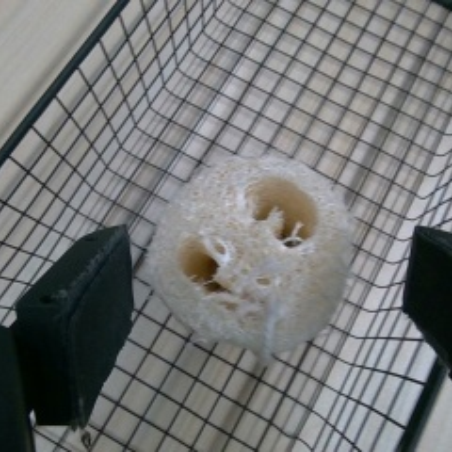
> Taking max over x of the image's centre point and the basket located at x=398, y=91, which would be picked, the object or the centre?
The object
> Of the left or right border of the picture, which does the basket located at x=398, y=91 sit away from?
Left
